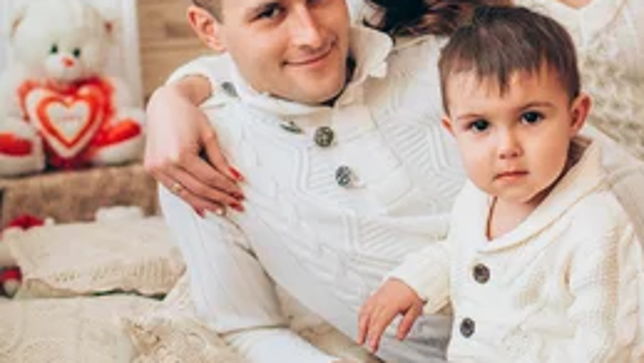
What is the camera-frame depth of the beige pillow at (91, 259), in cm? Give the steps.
Opposite edges: (0, 255), (180, 256)
Physical span across the view: about 32.7 cm
Span in the image = sqrt((180 - 0)^2 + (256 - 255)^2) = 180 px
Focal length: about 1300 px
Distance from the camera = focal length * physical span / span in the image = 1300 * 32.7 / 180 = 236.2 cm
